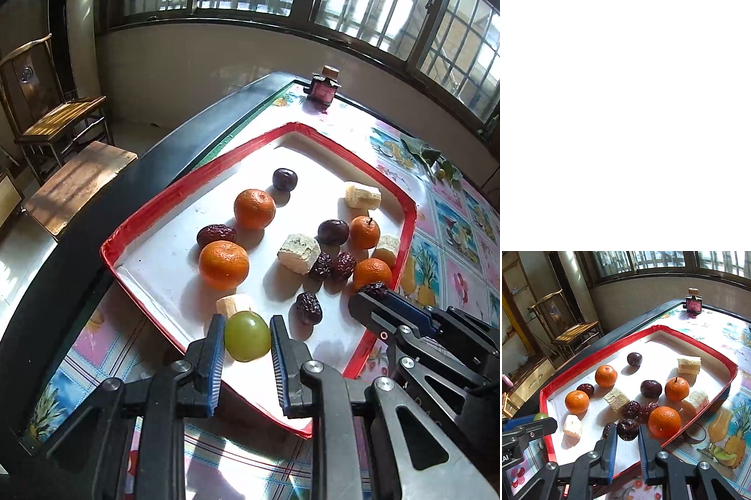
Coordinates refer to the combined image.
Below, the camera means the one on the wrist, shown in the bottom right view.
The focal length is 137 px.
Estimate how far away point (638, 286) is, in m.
1.034
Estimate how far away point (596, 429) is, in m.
0.178
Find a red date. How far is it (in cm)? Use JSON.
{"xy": [627, 429], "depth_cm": 10.8}
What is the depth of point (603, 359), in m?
0.259
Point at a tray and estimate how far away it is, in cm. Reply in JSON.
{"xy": [545, 399], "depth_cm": 22.0}
